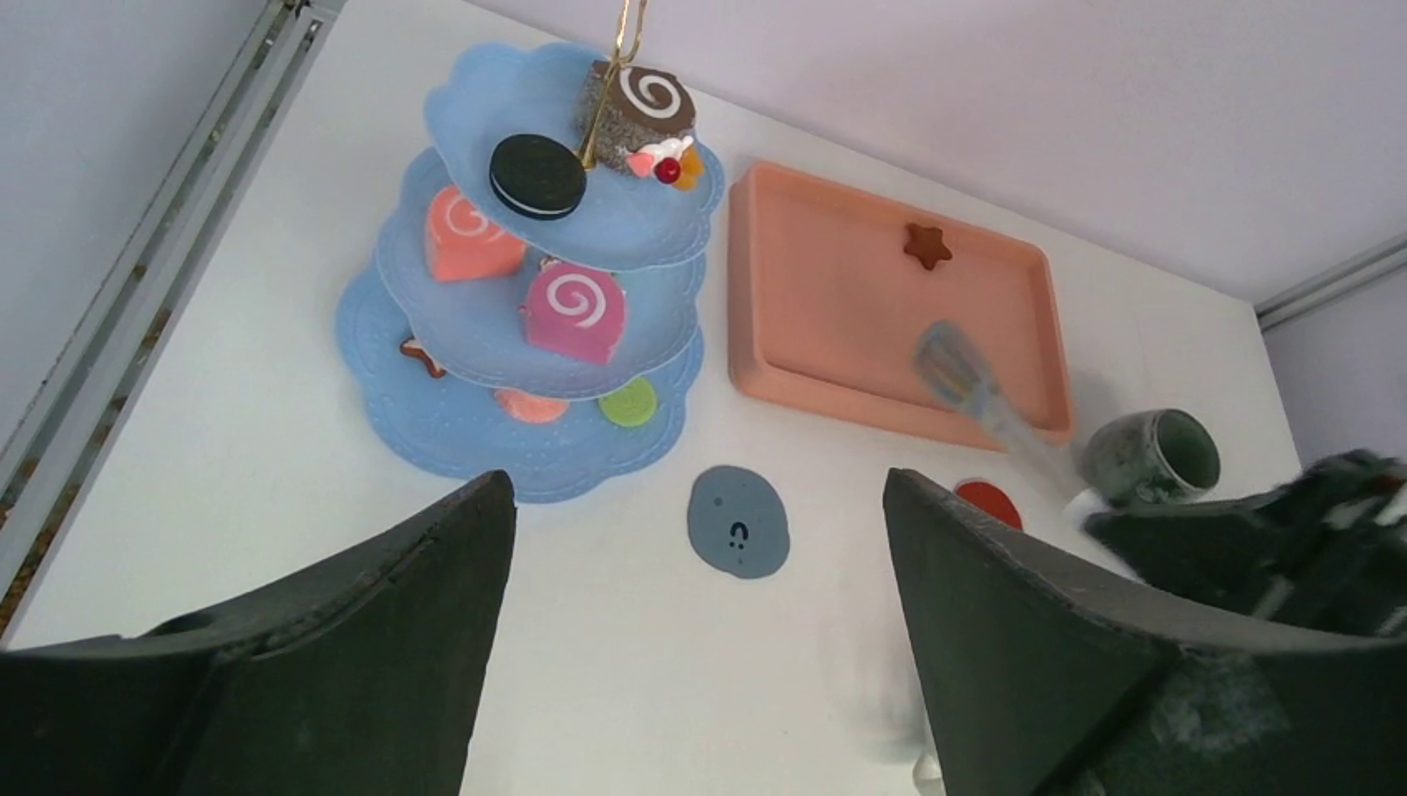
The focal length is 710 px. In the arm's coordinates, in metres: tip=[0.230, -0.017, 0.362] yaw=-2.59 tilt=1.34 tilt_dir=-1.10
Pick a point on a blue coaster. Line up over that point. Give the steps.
Blue coaster: pixel (637, 224)
Where the gripper would land: (513, 656)
Gap right in the image ≈ 0.019 m
Gap up in the image ≈ 0.191 m
Image right, in the arm's axes = (cos(yaw), sin(yaw)) = (cos(-2.59), sin(-2.59)) = (-0.852, -0.524)
Image up, in the arm's axes = (-sin(yaw), cos(yaw)) = (0.524, -0.852)
Move = gap right · image right + gap up · image up = 0.019 · (-0.852, -0.524) + 0.191 · (0.524, -0.852) = (0.084, -0.173) m
New position = tip + move = (0.230, -0.017) + (0.084, -0.173) = (0.314, -0.190) m
Length of the move = √(0.084² + (-0.173)²) = 0.192 m
Lined up before moving (within 0.02 m)? 0.192 ≥ 0.02, so no
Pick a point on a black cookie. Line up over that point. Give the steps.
Black cookie: pixel (535, 166)
Where the gripper would land: (513, 656)
Gap right in the image ≈ -0.036 m, after correcting for the viewing angle (in raw pixels, the point is right of the landing spot)
Gap up in the image ≈ 0.201 m
Image right, in the arm's axes = (cos(yaw), sin(yaw)) = (cos(-2.59), sin(-2.59)) = (-0.852, -0.524)
Image up, in the arm's axes = (-sin(yaw), cos(yaw)) = (0.524, -0.852)
Move = gap right · image right + gap up · image up = -0.036 · (-0.852, -0.524) + 0.201 · (0.524, -0.852) = (0.136, -0.152) m
New position = tip + move = (0.230, -0.017) + (0.136, -0.152) = (0.366, -0.169) m
Length of the move = √(0.136² + (-0.152)²) = 0.204 m
Lined up before moving (within 0.02 m)? 0.204 ≥ 0.02, so no
